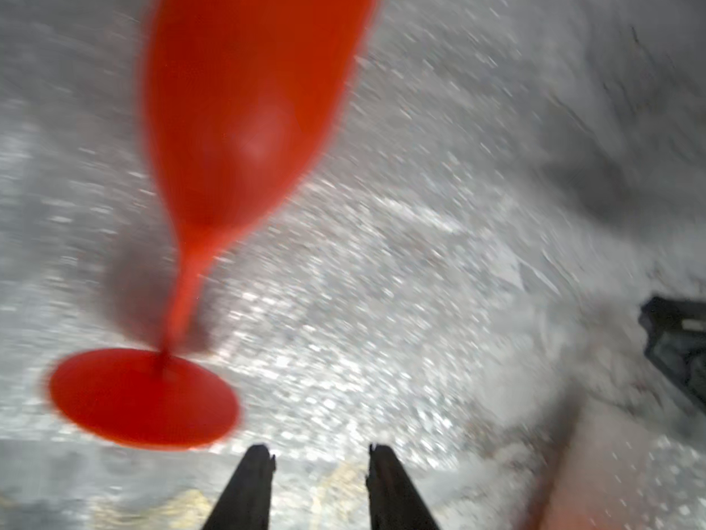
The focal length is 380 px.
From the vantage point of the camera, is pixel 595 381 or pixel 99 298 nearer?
pixel 99 298

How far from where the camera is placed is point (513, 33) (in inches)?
9.38

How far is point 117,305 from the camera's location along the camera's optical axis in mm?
176

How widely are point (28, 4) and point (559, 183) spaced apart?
301mm

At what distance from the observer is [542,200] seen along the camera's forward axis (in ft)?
0.839

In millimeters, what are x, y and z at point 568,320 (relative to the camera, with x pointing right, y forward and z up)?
(144, 272, -35)

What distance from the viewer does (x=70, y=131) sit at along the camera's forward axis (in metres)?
0.163

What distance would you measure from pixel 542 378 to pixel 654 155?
0.168 m

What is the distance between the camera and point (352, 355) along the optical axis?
0.722 feet

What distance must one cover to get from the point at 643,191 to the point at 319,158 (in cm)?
23.6

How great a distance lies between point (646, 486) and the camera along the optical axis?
8.75 inches

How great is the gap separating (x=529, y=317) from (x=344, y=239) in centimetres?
13.7

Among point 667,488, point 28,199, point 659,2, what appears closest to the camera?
point 28,199

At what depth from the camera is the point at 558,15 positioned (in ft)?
0.815

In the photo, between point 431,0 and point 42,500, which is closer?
point 42,500

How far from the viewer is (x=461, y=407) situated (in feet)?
0.815

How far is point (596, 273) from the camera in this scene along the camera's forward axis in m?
0.276

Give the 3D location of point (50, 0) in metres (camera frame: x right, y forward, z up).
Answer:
(-0.135, 0.157, 0.110)

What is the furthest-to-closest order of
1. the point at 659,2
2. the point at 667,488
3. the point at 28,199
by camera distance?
the point at 659,2 > the point at 667,488 > the point at 28,199

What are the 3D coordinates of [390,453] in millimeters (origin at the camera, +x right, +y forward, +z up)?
(8, 92, -42)

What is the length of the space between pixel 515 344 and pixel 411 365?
0.075m

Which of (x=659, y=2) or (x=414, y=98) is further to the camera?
(x=659, y=2)

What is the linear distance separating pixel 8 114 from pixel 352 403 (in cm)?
21.4
